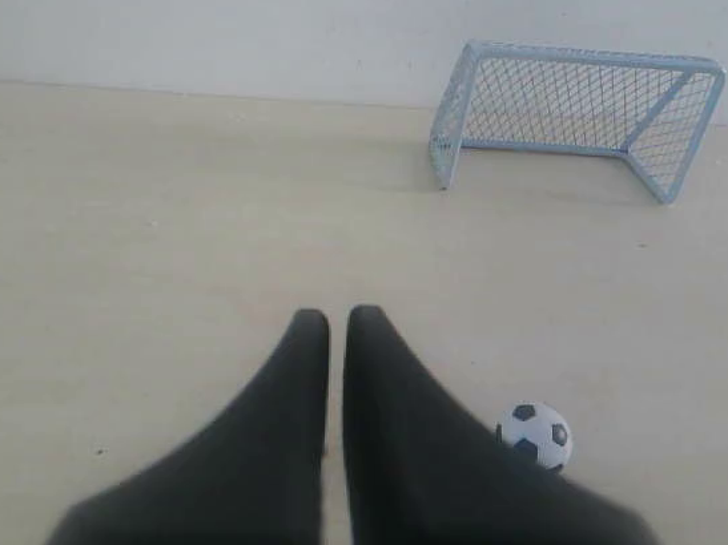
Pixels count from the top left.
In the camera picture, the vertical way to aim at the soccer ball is down.
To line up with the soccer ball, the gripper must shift right.
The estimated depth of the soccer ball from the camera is 30.5 centimetres.
